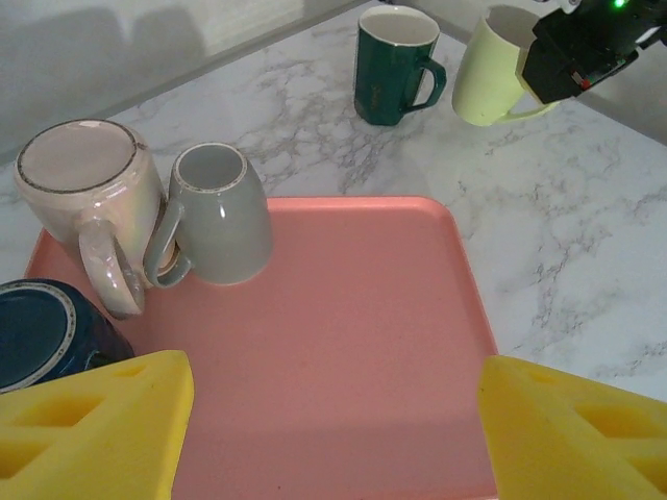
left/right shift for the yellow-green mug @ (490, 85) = right by 154 millimetres
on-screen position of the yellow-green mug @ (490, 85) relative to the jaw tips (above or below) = above
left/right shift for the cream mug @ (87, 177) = left by 161 millimetres
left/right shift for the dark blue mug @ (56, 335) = left by 160 millimetres
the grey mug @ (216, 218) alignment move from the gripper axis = left by 87 millimetres, then down by 52 millimetres
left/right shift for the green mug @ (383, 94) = right by 48 millimetres
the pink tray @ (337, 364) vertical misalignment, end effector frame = down by 166 millimetres
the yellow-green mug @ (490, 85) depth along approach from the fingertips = 377 millimetres
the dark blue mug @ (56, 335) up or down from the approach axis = down
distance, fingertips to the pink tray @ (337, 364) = 235 millimetres
